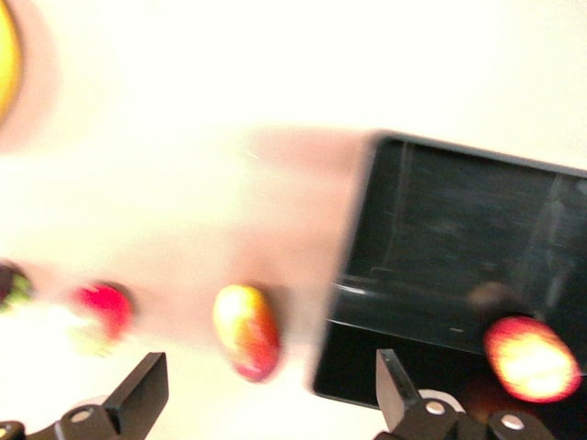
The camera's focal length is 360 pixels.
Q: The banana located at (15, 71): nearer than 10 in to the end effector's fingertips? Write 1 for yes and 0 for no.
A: 0
